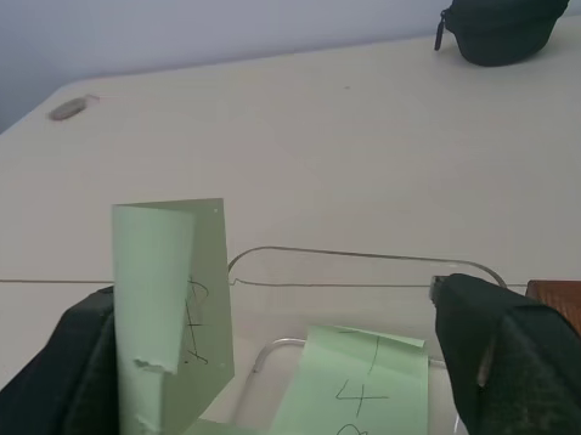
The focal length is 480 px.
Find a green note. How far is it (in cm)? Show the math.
Pixel: (356, 399)
Opposite edges: (282, 404), (427, 427)
Size in pixels = sqrt((427 - 282)^2 + (427 - 404)^2) = 147 px
Actual size: about 5.9 cm
Depth = focal length * actual size / size in pixels = 480 * 5.9 / 147 = 19.3 cm
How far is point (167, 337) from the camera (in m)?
0.068
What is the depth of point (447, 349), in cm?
8.8
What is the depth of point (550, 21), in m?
0.407
